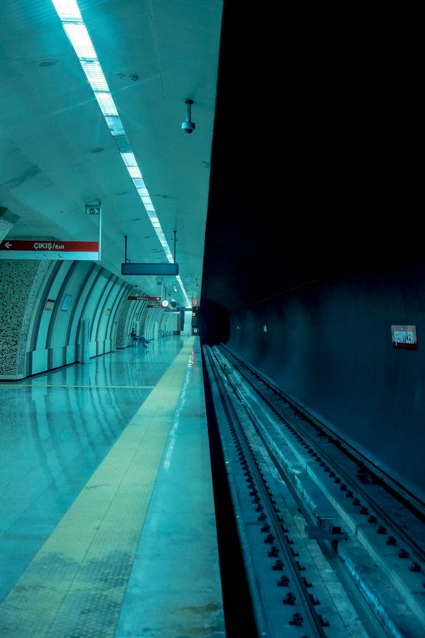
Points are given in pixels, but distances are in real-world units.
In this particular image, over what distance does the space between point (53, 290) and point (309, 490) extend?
10.4 m

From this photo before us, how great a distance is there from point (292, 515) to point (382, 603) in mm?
1921

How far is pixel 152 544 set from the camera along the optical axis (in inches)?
123

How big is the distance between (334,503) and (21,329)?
9.27 meters

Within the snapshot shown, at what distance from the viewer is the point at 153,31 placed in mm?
3953

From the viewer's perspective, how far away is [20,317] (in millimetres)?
11641

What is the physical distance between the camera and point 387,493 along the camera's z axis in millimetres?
5180

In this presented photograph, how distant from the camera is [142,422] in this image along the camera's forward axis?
721 centimetres

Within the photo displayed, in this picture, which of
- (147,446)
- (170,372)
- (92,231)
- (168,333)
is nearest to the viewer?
(147,446)

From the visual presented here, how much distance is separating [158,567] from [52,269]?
1089 cm

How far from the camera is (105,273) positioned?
58.3ft

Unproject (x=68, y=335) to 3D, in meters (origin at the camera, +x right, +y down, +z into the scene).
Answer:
(-5.07, 0.58, 16.27)

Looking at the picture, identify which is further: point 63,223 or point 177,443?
point 63,223

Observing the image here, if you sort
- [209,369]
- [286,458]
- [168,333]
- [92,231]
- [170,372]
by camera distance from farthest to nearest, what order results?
[168,333] > [209,369] > [170,372] > [92,231] > [286,458]

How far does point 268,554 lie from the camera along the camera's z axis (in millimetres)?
4055

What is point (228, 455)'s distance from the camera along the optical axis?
757cm

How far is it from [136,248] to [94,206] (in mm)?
5814

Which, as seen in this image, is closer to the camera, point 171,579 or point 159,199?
point 171,579

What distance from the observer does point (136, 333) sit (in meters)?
34.8

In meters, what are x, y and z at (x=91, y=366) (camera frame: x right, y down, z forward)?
(-4.35, 1.69, 16.64)

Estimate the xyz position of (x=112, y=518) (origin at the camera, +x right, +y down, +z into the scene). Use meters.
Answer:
(-0.77, 1.54, 3.57)

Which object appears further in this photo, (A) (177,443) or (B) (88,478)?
(A) (177,443)

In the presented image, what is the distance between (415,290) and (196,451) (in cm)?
329
